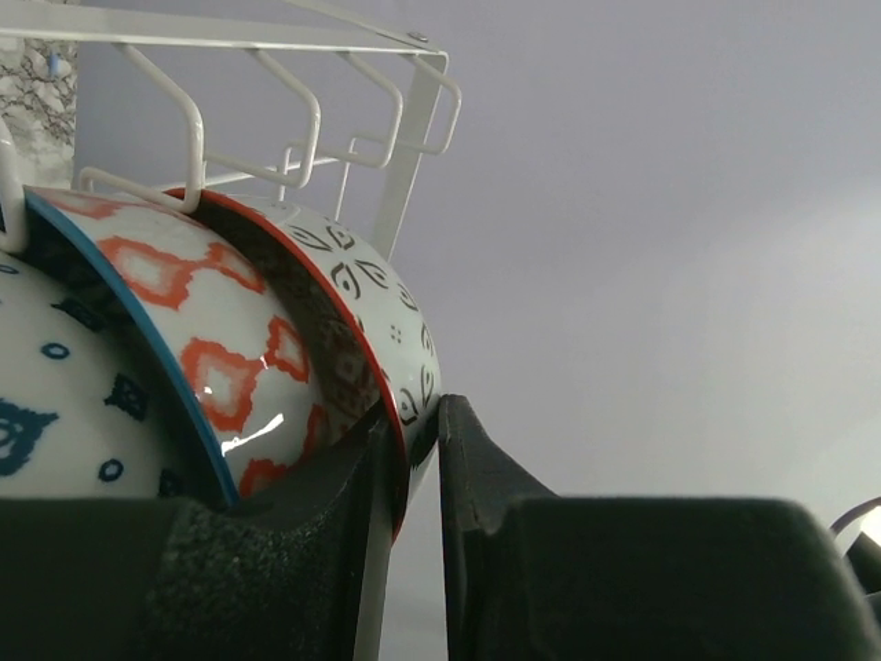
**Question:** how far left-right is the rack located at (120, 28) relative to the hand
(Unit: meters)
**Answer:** left 0.059 meters

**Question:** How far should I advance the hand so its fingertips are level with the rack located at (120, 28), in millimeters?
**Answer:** 38 millimeters

